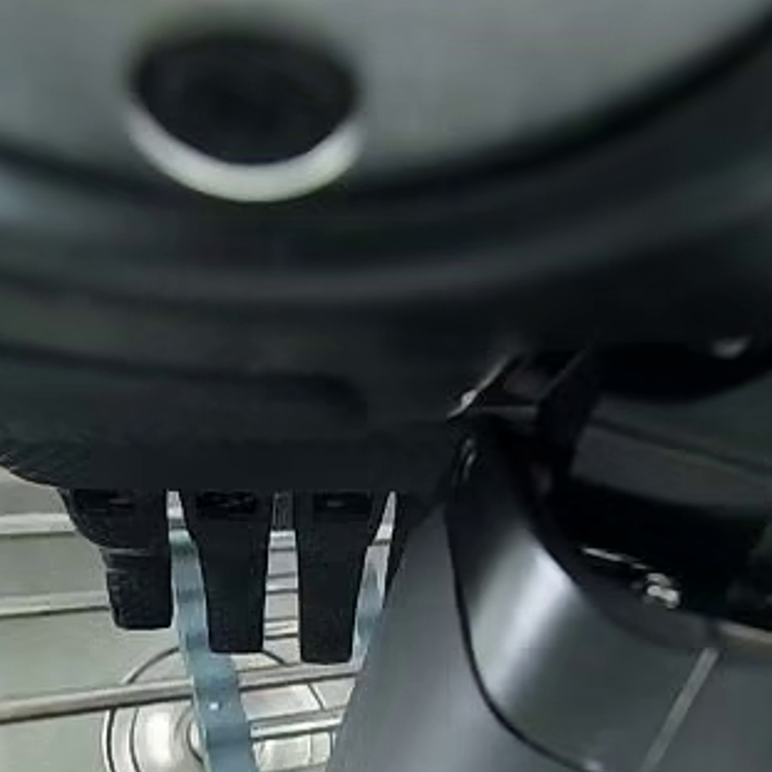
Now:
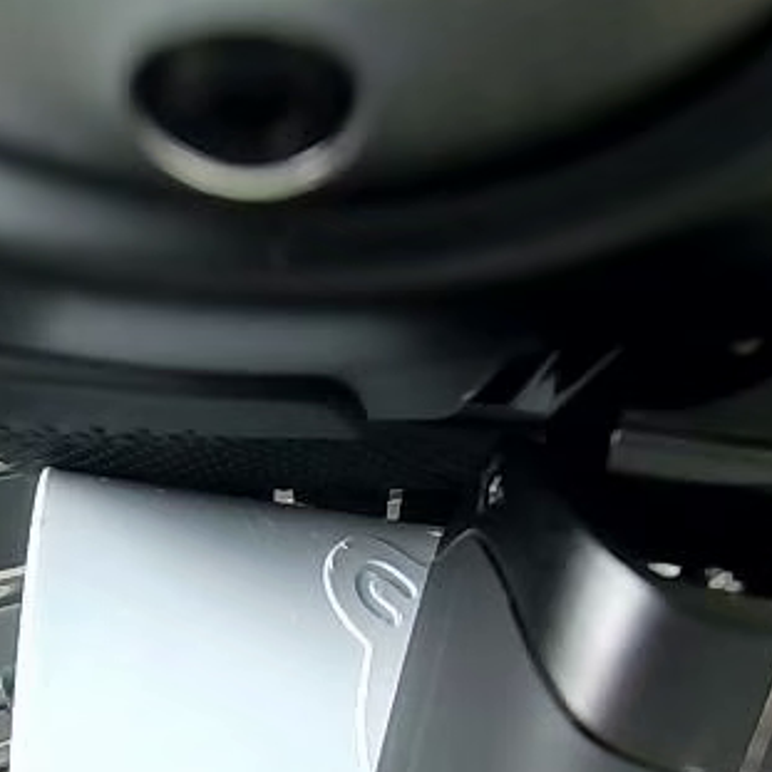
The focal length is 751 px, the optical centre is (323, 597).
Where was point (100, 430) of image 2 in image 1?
on the gripper
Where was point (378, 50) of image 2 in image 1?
on the gripper
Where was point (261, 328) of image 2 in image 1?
on the gripper
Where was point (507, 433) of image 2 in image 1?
on the gripper
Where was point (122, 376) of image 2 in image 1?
on the gripper
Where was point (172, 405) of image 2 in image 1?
on the gripper
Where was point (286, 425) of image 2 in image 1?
on the gripper
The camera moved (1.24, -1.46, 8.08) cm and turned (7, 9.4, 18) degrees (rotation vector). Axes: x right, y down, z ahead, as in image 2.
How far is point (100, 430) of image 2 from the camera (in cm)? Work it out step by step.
In image 1: it moves with the camera, so can't triangulate
Depth ≈ 7.3 cm
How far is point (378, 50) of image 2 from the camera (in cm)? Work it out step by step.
In image 1: it moves with the camera, so can't triangulate
Depth ≈ 4.3 cm
